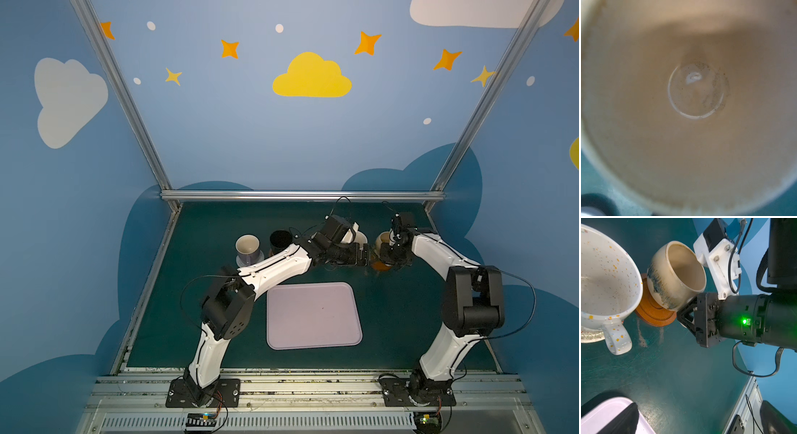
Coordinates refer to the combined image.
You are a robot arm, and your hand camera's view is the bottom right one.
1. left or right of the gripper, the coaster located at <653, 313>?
Left
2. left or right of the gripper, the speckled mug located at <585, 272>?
Left
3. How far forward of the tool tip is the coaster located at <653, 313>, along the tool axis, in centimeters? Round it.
19 centimeters
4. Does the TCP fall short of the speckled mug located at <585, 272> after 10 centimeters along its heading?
Yes
